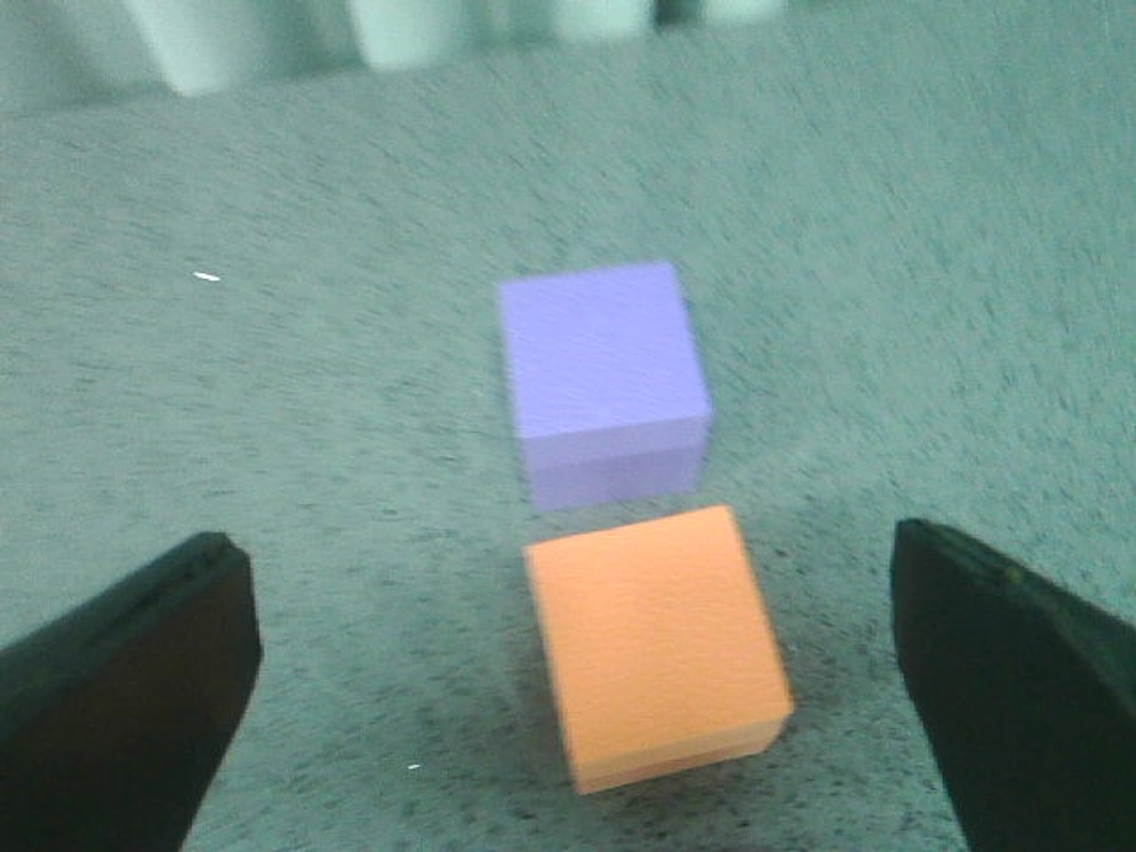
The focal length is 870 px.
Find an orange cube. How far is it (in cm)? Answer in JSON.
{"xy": [661, 643], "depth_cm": 23.6}
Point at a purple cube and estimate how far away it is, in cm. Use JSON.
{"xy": [613, 412], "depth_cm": 27.5}
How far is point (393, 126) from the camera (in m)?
0.430
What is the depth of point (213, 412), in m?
0.349
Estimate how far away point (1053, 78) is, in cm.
43.1
